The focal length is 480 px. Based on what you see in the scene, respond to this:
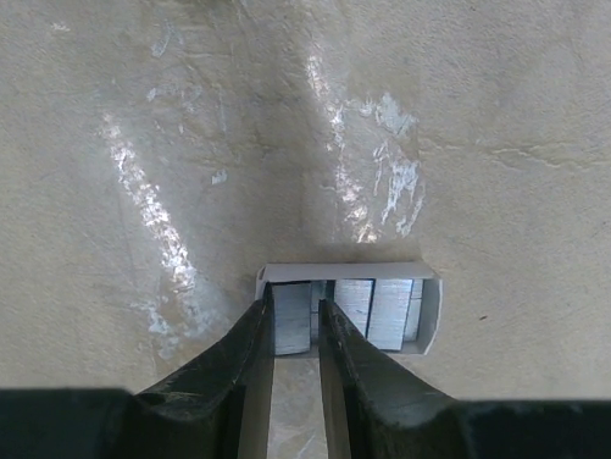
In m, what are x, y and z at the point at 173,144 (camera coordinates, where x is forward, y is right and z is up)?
(0.143, -0.039, 0.025)

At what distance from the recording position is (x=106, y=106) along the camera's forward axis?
0.138m

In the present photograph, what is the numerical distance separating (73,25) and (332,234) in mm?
95

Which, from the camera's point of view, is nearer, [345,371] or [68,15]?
[345,371]

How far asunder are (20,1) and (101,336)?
0.103m

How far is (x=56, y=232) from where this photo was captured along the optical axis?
0.487 ft

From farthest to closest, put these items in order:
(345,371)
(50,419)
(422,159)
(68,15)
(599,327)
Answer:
(599,327) > (422,159) > (68,15) > (345,371) > (50,419)

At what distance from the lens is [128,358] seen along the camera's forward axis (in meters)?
0.166

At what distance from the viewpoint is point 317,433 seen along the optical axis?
0.609 ft

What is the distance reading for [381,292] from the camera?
15.6 cm

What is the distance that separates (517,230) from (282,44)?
98 millimetres

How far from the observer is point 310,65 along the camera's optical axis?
13.9 cm

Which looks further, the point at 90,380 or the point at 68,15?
the point at 90,380

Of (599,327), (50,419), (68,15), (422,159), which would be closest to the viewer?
(50,419)

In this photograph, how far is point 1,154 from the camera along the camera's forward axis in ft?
0.457

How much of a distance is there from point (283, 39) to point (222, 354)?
89mm

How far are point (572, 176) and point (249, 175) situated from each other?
0.346ft

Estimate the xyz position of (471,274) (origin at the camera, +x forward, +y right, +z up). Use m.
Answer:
(0.167, 0.058, -0.016)

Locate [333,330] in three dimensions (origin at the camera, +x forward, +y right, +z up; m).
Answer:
(0.112, 0.007, -0.024)

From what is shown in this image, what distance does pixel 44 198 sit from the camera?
145 mm

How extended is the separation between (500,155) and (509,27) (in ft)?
0.122

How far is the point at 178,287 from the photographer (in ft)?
0.521
